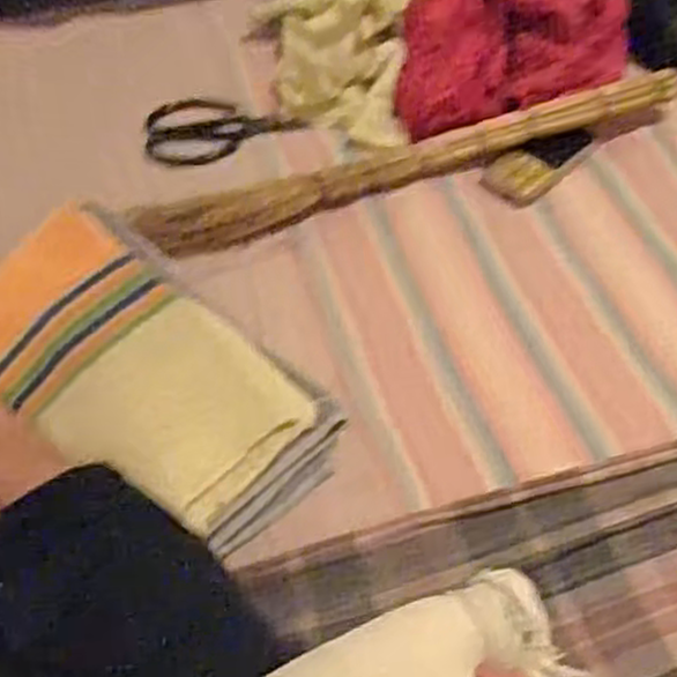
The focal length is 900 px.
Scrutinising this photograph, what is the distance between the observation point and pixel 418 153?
86.4cm

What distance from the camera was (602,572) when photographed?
61.2cm

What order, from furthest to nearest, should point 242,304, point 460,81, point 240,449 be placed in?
1. point 460,81
2. point 242,304
3. point 240,449

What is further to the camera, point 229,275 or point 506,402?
point 229,275

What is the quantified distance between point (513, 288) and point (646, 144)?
23.5 centimetres

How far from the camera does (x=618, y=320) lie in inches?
29.69

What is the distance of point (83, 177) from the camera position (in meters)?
0.92

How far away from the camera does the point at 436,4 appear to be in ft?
3.02

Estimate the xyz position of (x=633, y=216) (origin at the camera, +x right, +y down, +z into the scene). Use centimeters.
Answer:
(27.6, -11.4, 84.1)

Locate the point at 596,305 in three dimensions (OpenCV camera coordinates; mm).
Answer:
(221, -28, 767)

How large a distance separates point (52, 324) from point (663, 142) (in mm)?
612

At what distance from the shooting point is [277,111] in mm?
974

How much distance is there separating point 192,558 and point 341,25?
629 mm

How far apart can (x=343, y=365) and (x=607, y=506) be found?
0.24 m

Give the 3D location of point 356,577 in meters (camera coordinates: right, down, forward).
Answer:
(0.013, 0.167, 0.624)

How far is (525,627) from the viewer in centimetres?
46.9

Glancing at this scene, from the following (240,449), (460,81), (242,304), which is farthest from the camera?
(460,81)

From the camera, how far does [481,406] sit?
2.315 feet

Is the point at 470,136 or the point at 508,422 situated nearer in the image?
the point at 508,422

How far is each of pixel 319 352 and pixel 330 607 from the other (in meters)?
0.22

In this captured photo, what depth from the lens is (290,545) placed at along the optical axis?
0.64 m

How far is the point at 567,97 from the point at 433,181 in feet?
0.56

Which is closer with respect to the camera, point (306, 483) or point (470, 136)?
point (306, 483)
